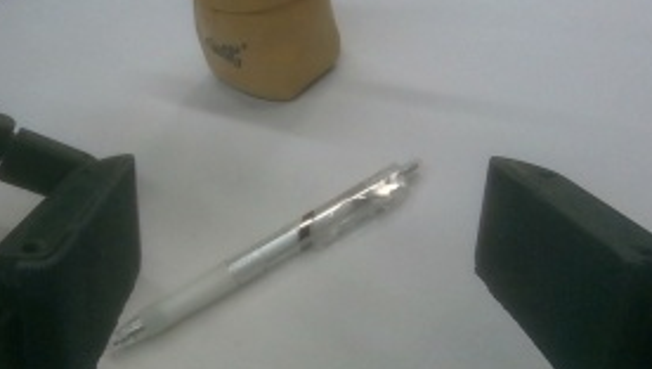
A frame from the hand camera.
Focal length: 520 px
**Question:** Less than 11 cm from the camera: is that where the surface at column 527, row 367 is?
**Answer:** no

**Question:** Which of these two is further from the camera: the surface at column 282, row 254, the surface at column 532, row 358?
**Answer:** surface at column 282, row 254

**Question:** nearer the camera? the surface at column 152, row 43 or the surface at column 487, row 60
**Answer:** surface at column 487, row 60

**Question:** Which one's further back, the surface at column 570, row 292 or the surface at column 483, row 91?
**Answer:** surface at column 483, row 91

**Question:** Give me the direct distance from the surface at column 487, row 60 to the surface at column 152, row 43. Give it in cm. No need to be exact. Just the number.
**Answer:** 24

**Question:** Taking depth into account, what's the distance between the surface at column 282, row 254 and the surface at column 527, row 367 in cm? No need to be exact. Just the number.
**Answer:** 9

